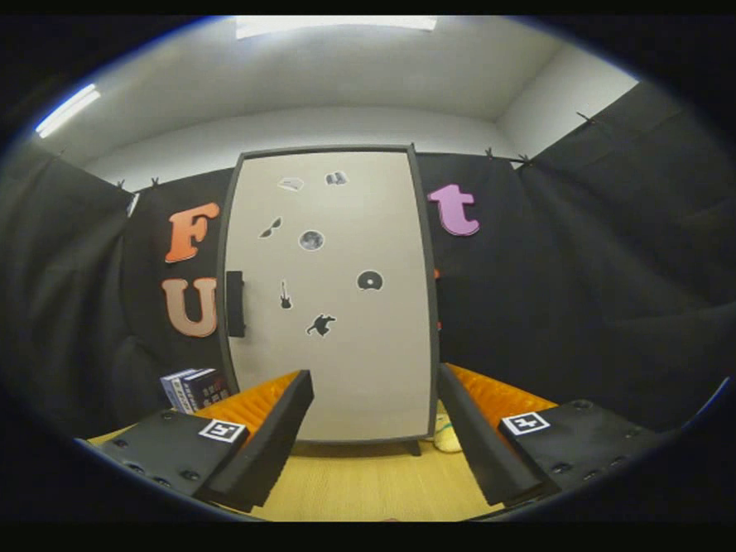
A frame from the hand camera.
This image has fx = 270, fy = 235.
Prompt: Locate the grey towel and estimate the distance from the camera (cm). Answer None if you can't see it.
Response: None

